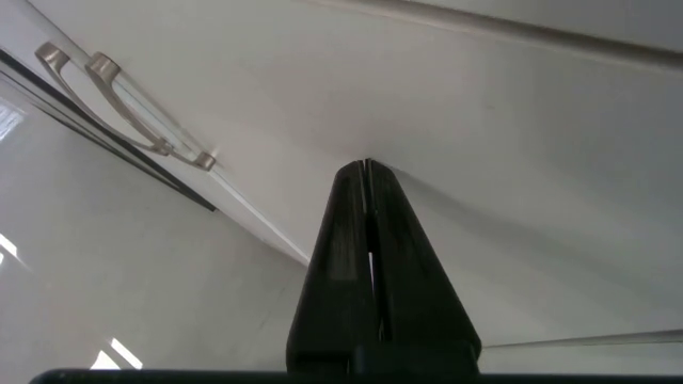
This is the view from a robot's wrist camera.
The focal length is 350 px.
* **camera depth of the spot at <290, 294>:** 0.952 meters.
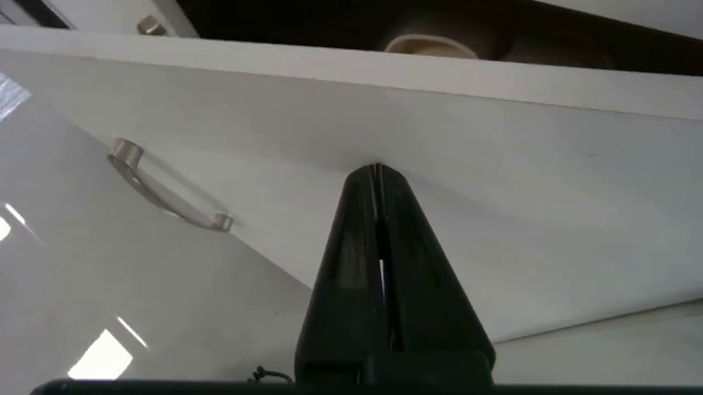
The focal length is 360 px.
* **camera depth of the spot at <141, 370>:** 0.956 meters.
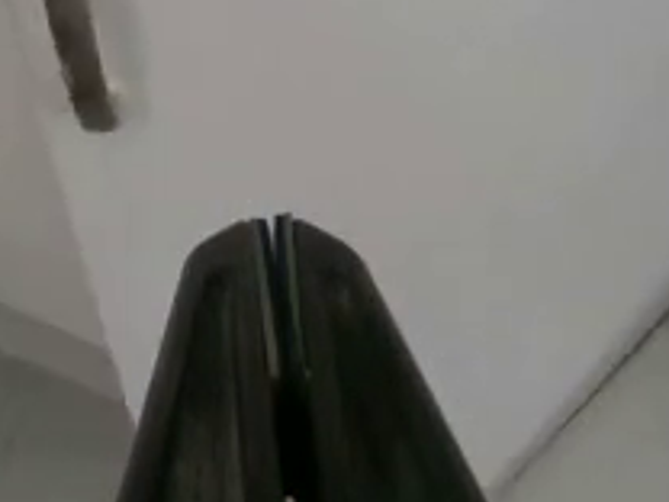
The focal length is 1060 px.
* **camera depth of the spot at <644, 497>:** 1.029 meters.
